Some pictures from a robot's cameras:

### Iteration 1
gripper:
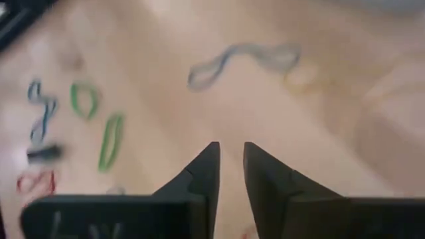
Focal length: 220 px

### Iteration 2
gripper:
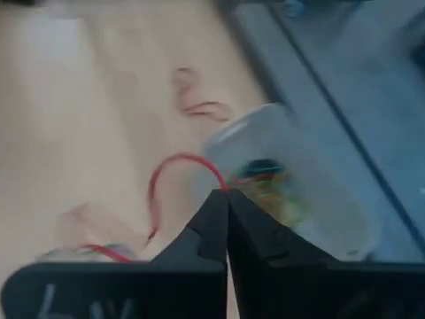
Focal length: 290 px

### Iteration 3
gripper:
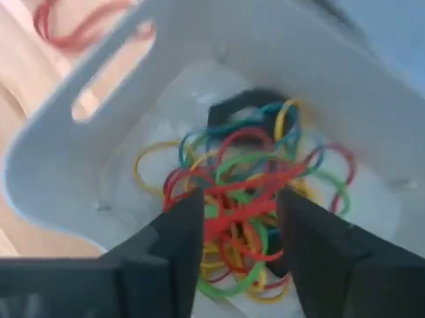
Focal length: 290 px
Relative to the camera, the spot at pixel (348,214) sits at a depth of 7.4 in.
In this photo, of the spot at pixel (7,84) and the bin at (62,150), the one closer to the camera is the bin at (62,150).
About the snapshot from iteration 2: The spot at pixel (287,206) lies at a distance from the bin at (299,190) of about 1.1 in.
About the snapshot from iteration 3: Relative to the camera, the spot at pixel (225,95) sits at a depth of 7.7 in.
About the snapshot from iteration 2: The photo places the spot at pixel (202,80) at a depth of 17.6 in.
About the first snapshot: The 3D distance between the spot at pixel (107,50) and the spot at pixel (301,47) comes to 11.8 in.
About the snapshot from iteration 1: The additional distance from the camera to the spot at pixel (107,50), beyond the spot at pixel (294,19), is 3.7 in.
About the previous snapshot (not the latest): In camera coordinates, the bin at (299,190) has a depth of 15.8 in.
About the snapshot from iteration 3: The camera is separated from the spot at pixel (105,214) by 6.9 in.
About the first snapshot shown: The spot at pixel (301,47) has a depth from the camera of 9.9 in.
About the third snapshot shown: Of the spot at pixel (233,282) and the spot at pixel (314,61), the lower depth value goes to the spot at pixel (314,61).
